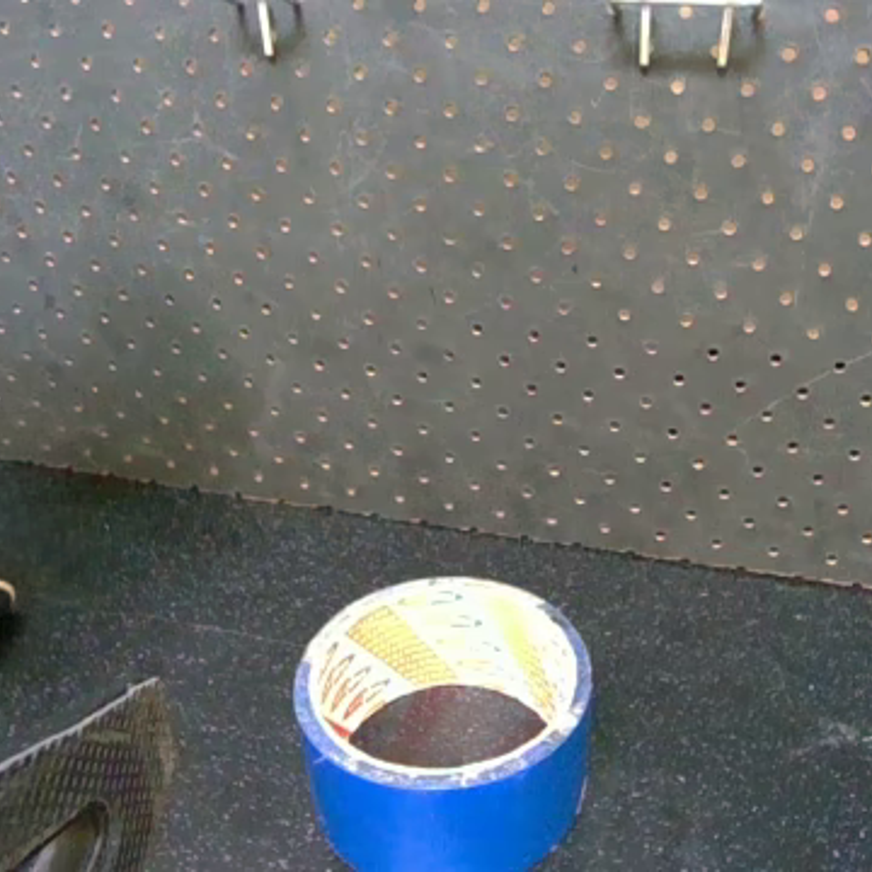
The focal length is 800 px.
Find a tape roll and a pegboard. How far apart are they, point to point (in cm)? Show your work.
Tape roll: pixel (449, 662), depth: about 29.7 cm
Pegboard: pixel (841, 313), depth: about 31.4 cm
Gap across the image: about 20.3 cm
Depth gap = 31.4 - 29.7 = 1.7 cm
Distance = sqrt(gap across the image^2 + depth gap^2) = sqrt(20.3^2 + 1.7^2) = 20.4 cm
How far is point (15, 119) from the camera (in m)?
0.36
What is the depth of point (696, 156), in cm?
30.3
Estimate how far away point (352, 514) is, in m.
0.41
